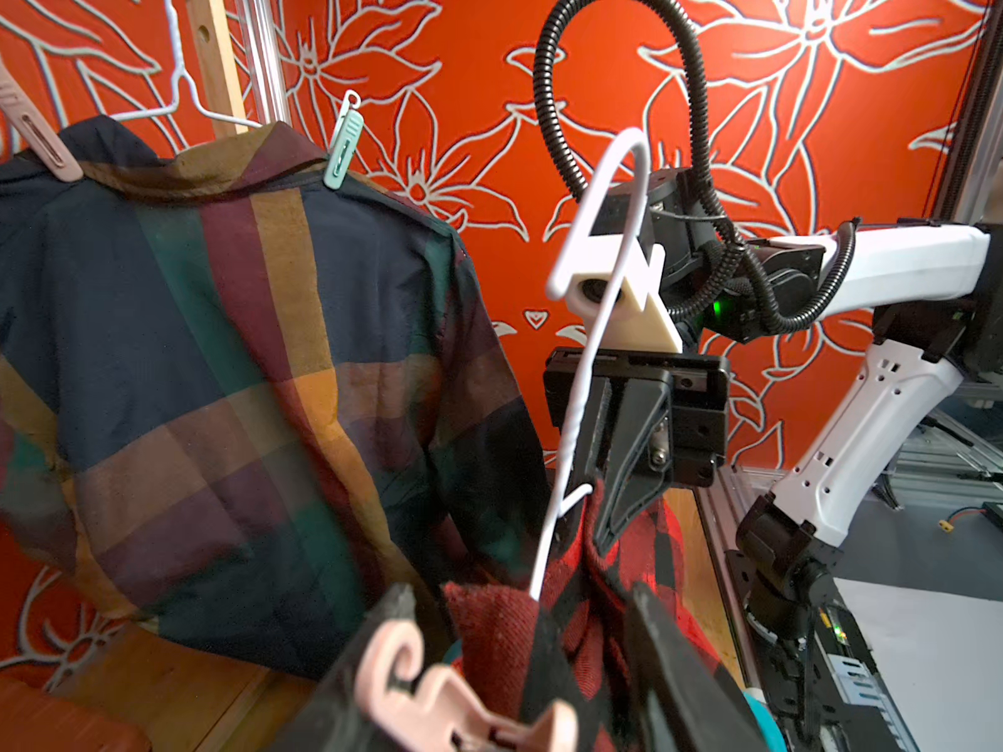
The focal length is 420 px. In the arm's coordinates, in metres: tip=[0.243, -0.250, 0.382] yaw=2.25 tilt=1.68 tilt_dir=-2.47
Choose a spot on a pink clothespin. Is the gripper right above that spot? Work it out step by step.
Pink clothespin: at (24, 116)
Spot straight below the gripper: (529, 682)
Offset right in the picture: about -0.270 m
Offset up in the picture: about 0.194 m
Picture right, in the arm's axes = (cos(yaw), sin(yaw)) = (cos(2.25), sin(2.25)) = (-0.628, 0.778)
Picture up, in the arm's axes = (-sin(yaw), cos(yaw)) = (-0.778, -0.628)
Move = offset right * picture right + offset up * picture up = -0.270 * (-0.628, 0.778) + 0.194 * (-0.778, -0.628) = (0.019, -0.332) m
Target = tip + move = (0.243, -0.250) + (0.019, -0.332) = (0.262, -0.582) m
Distance to move = sqrt(0.019^2 + (-0.332)^2) = 0.333 m
Lined up (within 0.02 m)? 0.333 >= 0.02, so no
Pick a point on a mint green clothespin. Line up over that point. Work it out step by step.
Mint green clothespin: at (350, 121)
Spot straight below the gripper: (529, 682)
Offset right in the picture: about -0.127 m
Offset up in the picture: about 0.301 m
Picture right, in the arm's axes = (cos(yaw), sin(yaw)) = (cos(2.25), sin(2.25)) = (-0.628, 0.778)
Picture up, in the arm's axes = (-sin(yaw), cos(yaw)) = (-0.778, -0.628)
Move = offset right * picture right + offset up * picture up = -0.127 * (-0.628, 0.778) + 0.301 * (-0.778, -0.628) = (-0.154, -0.288) m
Target = tip + move = (0.243, -0.250) + (-0.154, -0.288) = (0.089, -0.538) m
Distance to move = sqrt((-0.154)^2 + (-0.288)^2) = 0.327 m
Lined up already (within 0.02 m)? 0.327 >= 0.02, so no
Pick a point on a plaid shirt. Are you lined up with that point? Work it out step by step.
Plaid shirt: at (216, 382)
Spot straight below the gripper: (529, 682)
Offset right in the picture: about -0.236 m
Offset up in the picture: about 0.224 m
Picture right, in the arm's axes = (cos(yaw), sin(yaw)) = (cos(2.25), sin(2.25)) = (-0.628, 0.778)
Picture up, in the arm's axes = (-sin(yaw), cos(yaw)) = (-0.778, -0.628)
Move = offset right * picture right + offset up * picture up = -0.236 * (-0.628, 0.778) + 0.224 * (-0.778, -0.628) = (-0.026, -0.324) m
Target = tip + move = (0.243, -0.250) + (-0.026, -0.324) = (0.217, -0.574) m
Distance to move = sqrt((-0.026)^2 + (-0.324)^2) = 0.325 m
Lined up (within 0.02 m)? 0.325 >= 0.02, so no
